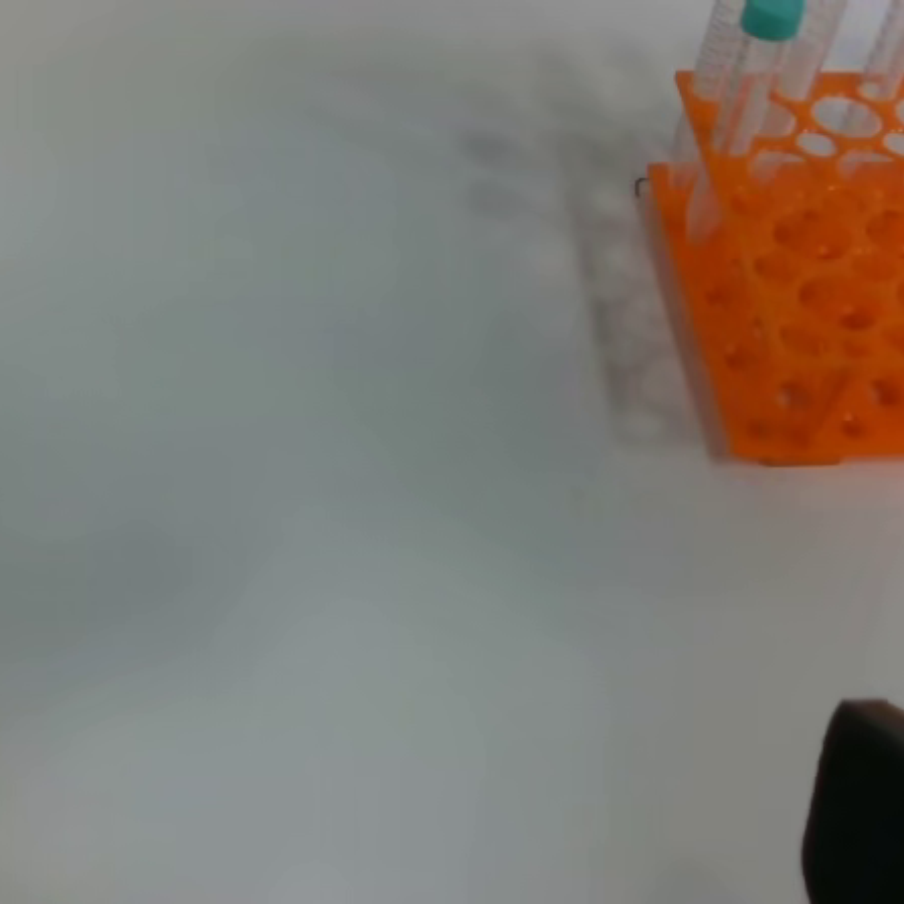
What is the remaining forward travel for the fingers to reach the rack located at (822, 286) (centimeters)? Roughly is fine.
37 cm
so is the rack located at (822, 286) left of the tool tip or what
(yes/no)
No
